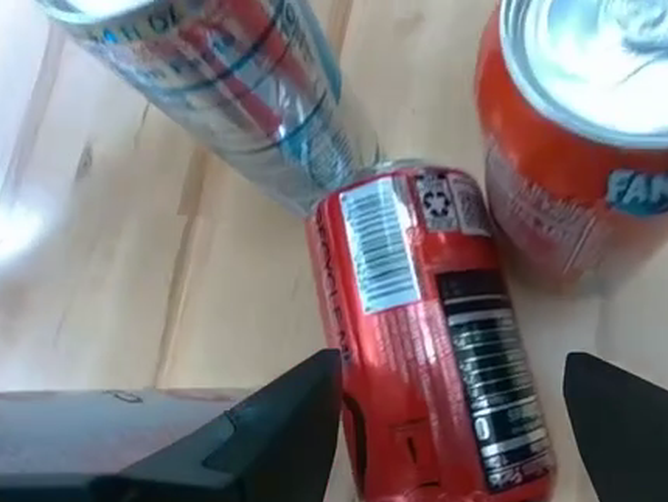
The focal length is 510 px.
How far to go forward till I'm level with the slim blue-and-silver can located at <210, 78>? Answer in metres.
roughly 0.032 m
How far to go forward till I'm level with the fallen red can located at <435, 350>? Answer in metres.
roughly 0.031 m
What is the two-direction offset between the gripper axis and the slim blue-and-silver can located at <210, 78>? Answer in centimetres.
left 5.7 cm, up 6.1 cm
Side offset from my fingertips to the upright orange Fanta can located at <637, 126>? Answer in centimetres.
right 3.0 cm
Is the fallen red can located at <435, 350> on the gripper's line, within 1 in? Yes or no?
yes
